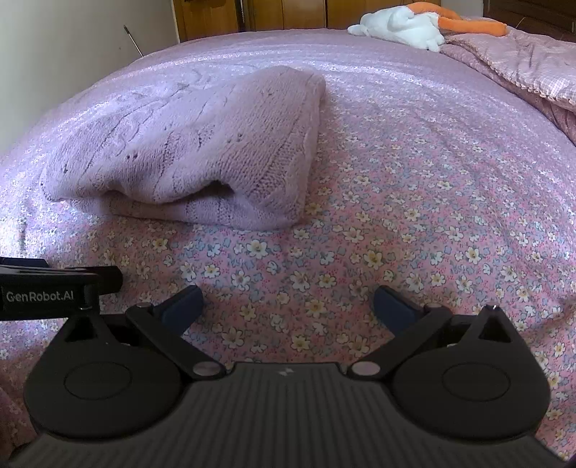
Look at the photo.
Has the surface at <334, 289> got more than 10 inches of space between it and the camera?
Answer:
nope
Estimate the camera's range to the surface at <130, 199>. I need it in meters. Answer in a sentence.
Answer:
From the viewpoint of this photo, the surface at <130, 199> is 0.173 meters away.
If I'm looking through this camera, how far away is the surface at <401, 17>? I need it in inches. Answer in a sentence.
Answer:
The z-distance from the camera to the surface at <401, 17> is 28.0 inches.
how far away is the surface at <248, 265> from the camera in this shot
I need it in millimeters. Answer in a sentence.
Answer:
Looking through the camera, the surface at <248, 265> is about 162 millimeters away.
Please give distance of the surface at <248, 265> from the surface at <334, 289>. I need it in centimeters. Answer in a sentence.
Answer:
Measured point to point, the surface at <248, 265> and the surface at <334, 289> are 5.3 centimeters apart.
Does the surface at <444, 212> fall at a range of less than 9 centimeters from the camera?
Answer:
nope
